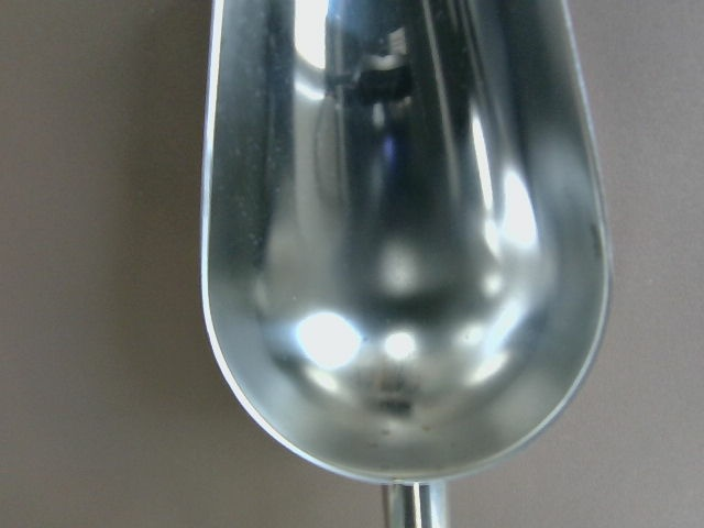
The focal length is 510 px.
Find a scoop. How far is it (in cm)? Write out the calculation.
Pixel: (407, 250)
Edges: (202, 264), (608, 264)
Apparent span = 608 - 202 = 406 px
Real span ≈ 11.7 cm
Depth = focal length × real span / apparent span = 510 × 11.7 / 406 = 14.7 cm
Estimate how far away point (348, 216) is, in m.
0.145
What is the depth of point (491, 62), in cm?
13.6
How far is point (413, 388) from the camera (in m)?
0.143
